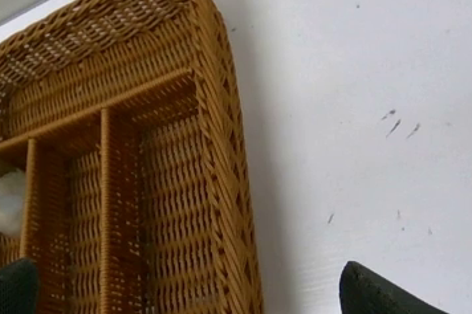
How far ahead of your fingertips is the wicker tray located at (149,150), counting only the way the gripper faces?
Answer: 25.4 centimetres
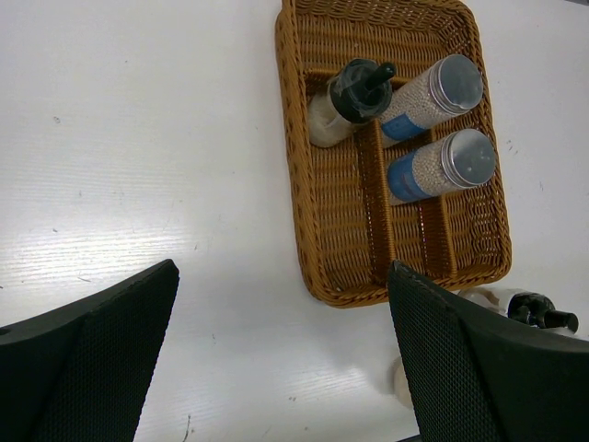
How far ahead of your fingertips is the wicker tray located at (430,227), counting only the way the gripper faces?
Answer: 22.5 centimetres
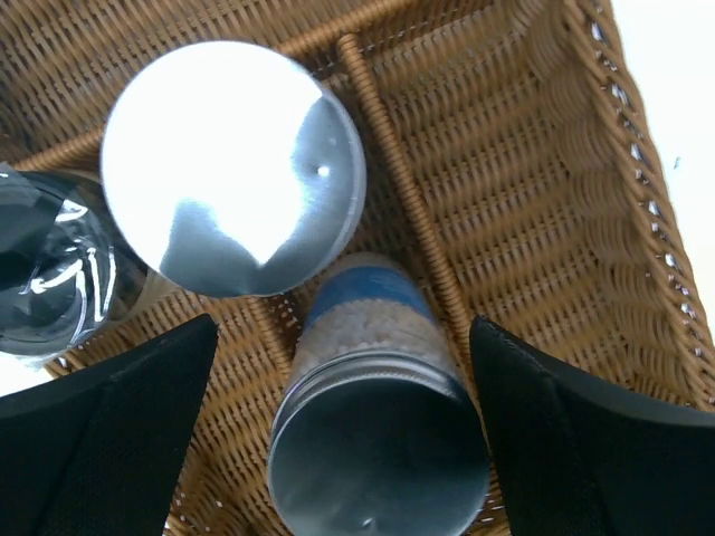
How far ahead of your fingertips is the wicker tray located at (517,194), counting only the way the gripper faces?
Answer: 10.6 centimetres
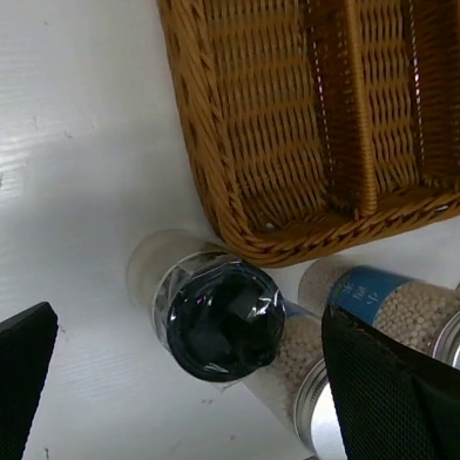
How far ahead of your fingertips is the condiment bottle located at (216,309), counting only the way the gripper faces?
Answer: 3.5 centimetres
